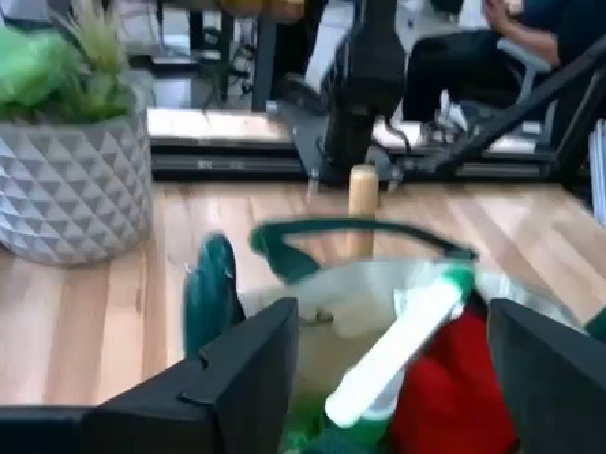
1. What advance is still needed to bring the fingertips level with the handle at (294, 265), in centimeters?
approx. 11.8 centimeters
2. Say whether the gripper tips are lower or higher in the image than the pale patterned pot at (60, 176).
lower
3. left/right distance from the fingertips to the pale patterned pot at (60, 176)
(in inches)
8.9 inches left
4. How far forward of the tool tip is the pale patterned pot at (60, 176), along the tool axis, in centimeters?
approx. 22.2 centimeters
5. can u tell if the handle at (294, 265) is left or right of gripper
left
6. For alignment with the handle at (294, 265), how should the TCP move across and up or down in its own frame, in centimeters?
4.3 centimeters left; 3.2 centimeters down
